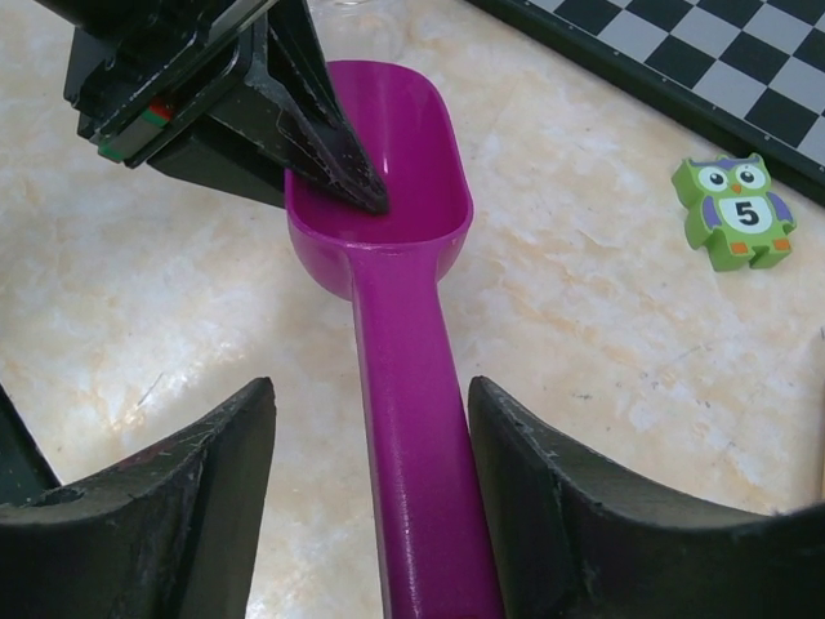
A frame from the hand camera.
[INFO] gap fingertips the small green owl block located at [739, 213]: 10.9 in
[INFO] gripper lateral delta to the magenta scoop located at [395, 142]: right 0.3 in
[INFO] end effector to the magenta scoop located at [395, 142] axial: 4.6 in
